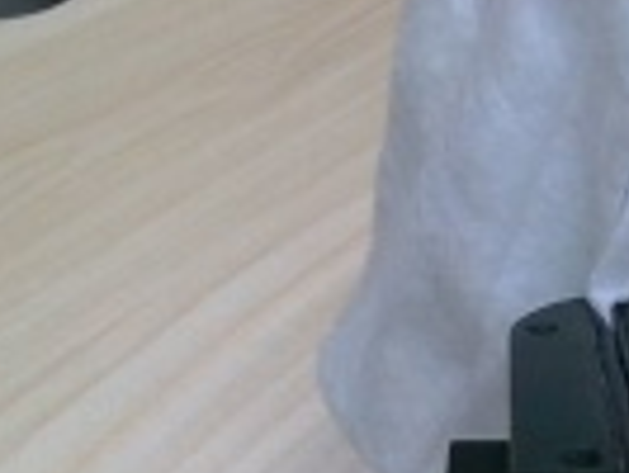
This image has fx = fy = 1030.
How far does the camera sit from the white wipe near x=536, y=78, in m?
=> 0.101
How far does the camera sit from the point at x=281, y=35, in m?
=> 0.325
How far does the camera sit from the point at x=205, y=300, in m?
=> 0.249
How far does the camera sit from the point at x=309, y=73, in m?
=> 0.310
How far does the camera sit from the point at x=295, y=73, in m?
=> 0.310
How far does the camera sit from the point at x=328, y=172, in m?
=> 0.278
